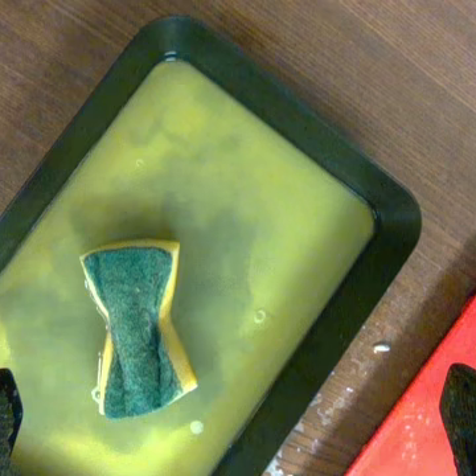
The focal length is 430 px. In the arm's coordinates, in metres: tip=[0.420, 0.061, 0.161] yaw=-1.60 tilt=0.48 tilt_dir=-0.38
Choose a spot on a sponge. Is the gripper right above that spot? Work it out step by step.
Sponge: pixel (146, 378)
Going straight down, the gripper lands at: (183, 292)
Offset right in the image ≈ -0.021 m
Offset up in the image ≈ -0.043 m
Image right, in the arm's axes = (cos(yaw), sin(yaw)) = (cos(-1.60), sin(-1.60)) = (-0.029, -1.000)
Image up, in the arm's axes = (-sin(yaw), cos(yaw)) = (1.000, -0.029)
Move = offset right * image right + offset up * image up = -0.021 * (-0.029, -1.000) + (-0.043) * (1.000, -0.029) = (-0.042, 0.022) m
Goal = tip + move = (0.420, 0.061) + (-0.042, 0.022) = (0.378, 0.083) m
Distance to move = sqrt((-0.042)^2 + 0.022^2) = 0.047 m
Lined up (within 0.02 m)? 0.047 >= 0.02, so no
